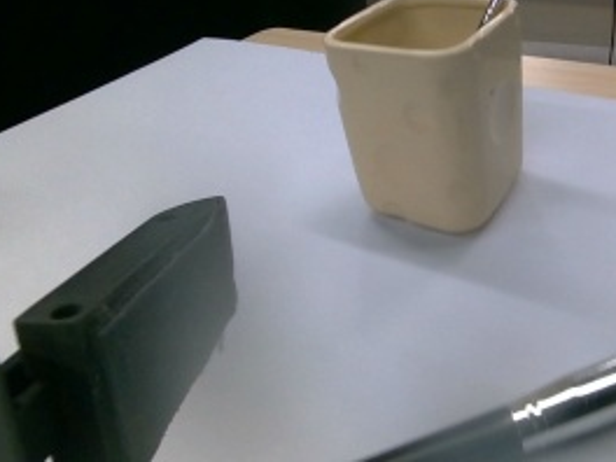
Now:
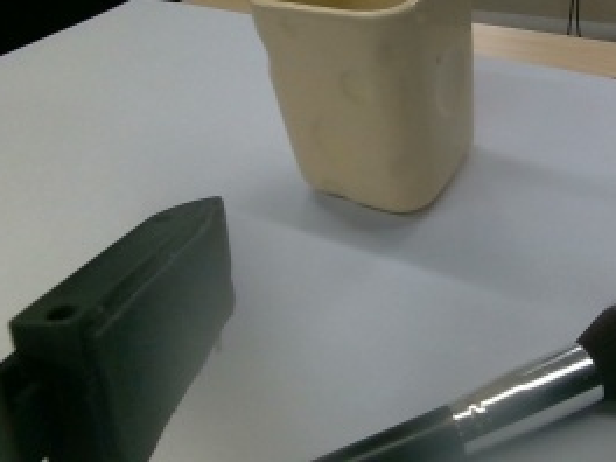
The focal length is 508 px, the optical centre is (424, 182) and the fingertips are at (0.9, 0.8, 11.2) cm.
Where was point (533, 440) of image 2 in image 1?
[587, 442]
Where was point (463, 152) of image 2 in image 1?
[513, 177]
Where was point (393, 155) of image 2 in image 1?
[449, 179]
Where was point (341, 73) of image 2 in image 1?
[405, 106]
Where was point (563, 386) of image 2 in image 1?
[614, 392]
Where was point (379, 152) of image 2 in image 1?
[437, 177]
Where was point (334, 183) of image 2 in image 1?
[394, 205]
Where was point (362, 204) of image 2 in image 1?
[420, 224]
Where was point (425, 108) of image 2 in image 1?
[481, 136]
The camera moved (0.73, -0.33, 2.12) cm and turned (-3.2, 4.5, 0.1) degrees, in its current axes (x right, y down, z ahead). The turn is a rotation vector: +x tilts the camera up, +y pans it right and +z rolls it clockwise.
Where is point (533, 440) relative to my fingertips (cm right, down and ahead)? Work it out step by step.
Match in image 1: (587, 442)
Lens distortion: small
Without the rotation = (587, 442) rotated by (3.2, -4.5, -0.1) degrees = (541, 402)
Parallax in y = 402 − 440 = -38 px
Pixels from centre = 402 − 182 = 220 px
Depth = (focal length × move down − pixels from centre × move ahead) / parallax = (508 × (-0.33) − 220 × 2.12) / (-38) = (-167.64 − 466.4) / (-38) = -634.04 / (-38) = 16.7 cm
Right of the camera = (x − centre x) × depth / focal length = (533 − 424) × 16.7 / 508 = 3.6 cm
Down from the camera = (y − centre y) × depth / focal length = (440 − 182) × 16.7 / 508 = 8.5 cm
From the fingertips = (right, down, depth) − fingertips = (3.6, 8.5, 16.7) − (0.9, 0.8, 11.2) = (2.7, 7.7, 5.5) cm
Is that point where the fingertips would close? no
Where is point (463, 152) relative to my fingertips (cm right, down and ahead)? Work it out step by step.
Match in image 1: (513, 177)
Lens distortion: small
Without the rotation = (513, 177) rotated by (3.2, -4.5, -0.1) degrees = (472, 149)
Parallax in x = 472 − 463 = 9 px, too small to triangulate
Depth ≈ 27.6 cm
Right of the camera = (x − centre x) × depth / focal length = (463 − 424) × 27.6 / 508 = 2.1 cm
Down from the camera = (y − centre y) × depth / focal length = (152 − 182) × 27.6 / 508 = -1.6 cm
From the fingertips = (right, down, depth) − fingertips = (2.1, -1.6, 27.6) − (0.9, 0.8, 11.2) = (1.2, -2.4, 16.4) cm
Is that point where the fingertips would close? no
